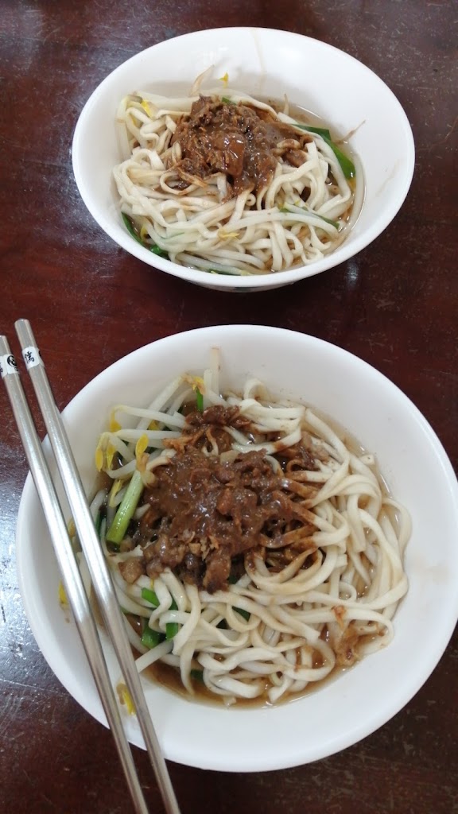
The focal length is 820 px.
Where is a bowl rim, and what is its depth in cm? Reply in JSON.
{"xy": [242, 280], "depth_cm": 36.5}
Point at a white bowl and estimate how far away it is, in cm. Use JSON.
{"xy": [270, 79], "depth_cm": 45.4}
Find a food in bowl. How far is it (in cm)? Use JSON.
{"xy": [246, 541], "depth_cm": 31.0}
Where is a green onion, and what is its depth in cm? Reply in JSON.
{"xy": [126, 509], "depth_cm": 32.4}
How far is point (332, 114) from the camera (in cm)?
45.3
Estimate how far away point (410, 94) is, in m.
0.483
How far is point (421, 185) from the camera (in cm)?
45.0
